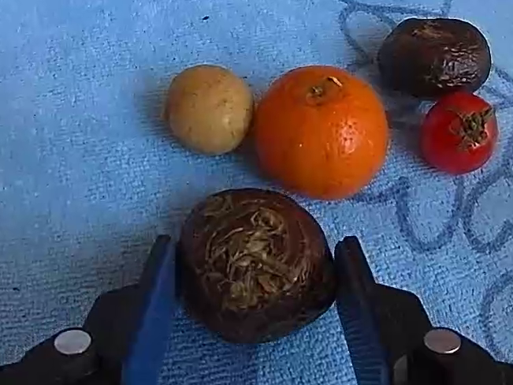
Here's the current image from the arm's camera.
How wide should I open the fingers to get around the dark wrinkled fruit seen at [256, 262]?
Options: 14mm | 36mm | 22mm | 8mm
36mm
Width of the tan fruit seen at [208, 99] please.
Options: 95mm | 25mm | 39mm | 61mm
25mm
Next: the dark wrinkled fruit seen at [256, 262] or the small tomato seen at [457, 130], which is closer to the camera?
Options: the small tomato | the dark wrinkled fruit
the dark wrinkled fruit
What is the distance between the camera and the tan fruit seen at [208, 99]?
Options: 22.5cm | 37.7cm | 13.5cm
13.5cm
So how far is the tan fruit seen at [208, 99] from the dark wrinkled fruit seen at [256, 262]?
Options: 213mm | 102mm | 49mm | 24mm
49mm
